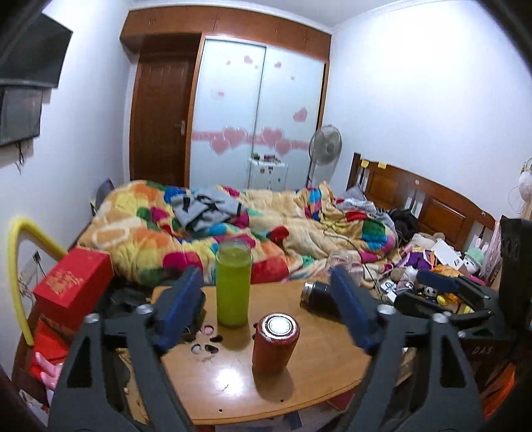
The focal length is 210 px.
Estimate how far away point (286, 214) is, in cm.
116.5
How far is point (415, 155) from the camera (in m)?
1.153
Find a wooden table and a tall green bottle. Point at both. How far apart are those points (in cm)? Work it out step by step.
Wooden table: pixel (319, 376), depth ≈ 27.3 cm
Tall green bottle: pixel (233, 282), depth ≈ 32.6 cm
Difference in the image plane ≈ 23.3 cm
Depth difference = 32.6 - 27.3 = 5.3 cm
Distance = √(difference in the image plane² + depth difference²) = √(23.3² + 5.3²) = 23.9 cm
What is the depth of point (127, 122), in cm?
212.7
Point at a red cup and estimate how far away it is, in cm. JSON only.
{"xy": [275, 346], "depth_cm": 22.4}
